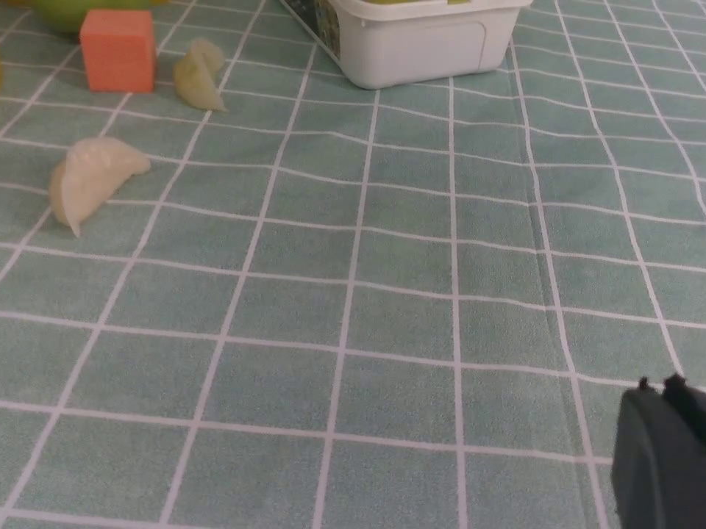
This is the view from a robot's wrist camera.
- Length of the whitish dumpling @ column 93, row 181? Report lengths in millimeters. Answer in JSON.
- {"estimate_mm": 49}
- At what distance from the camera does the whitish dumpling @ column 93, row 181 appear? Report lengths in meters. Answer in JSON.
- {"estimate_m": 0.309}
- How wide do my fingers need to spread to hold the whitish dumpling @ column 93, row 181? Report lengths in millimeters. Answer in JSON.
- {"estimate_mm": 29}
